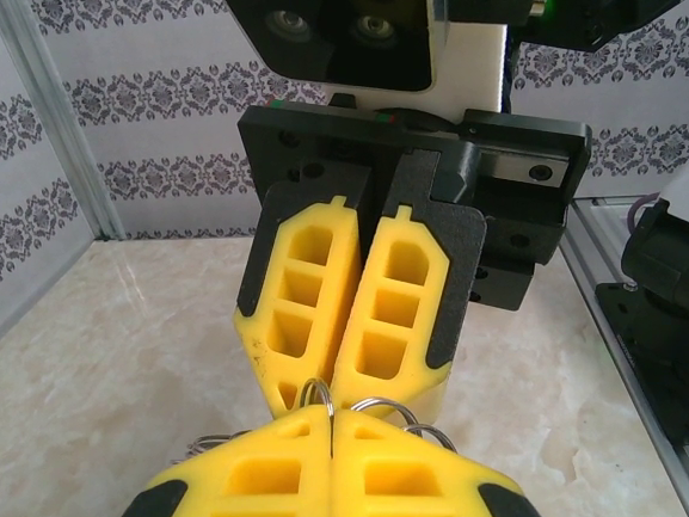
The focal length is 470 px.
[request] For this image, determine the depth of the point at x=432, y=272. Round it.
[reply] Somewhere near 11 cm.
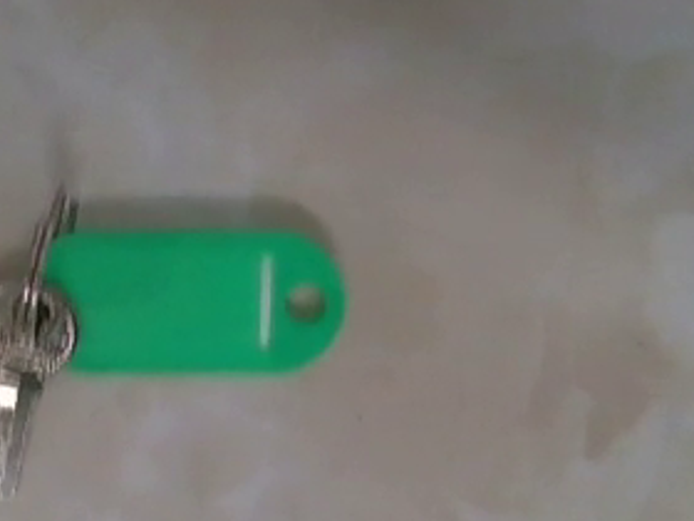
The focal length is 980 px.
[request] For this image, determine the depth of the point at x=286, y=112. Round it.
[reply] Somewhere near 15 cm.
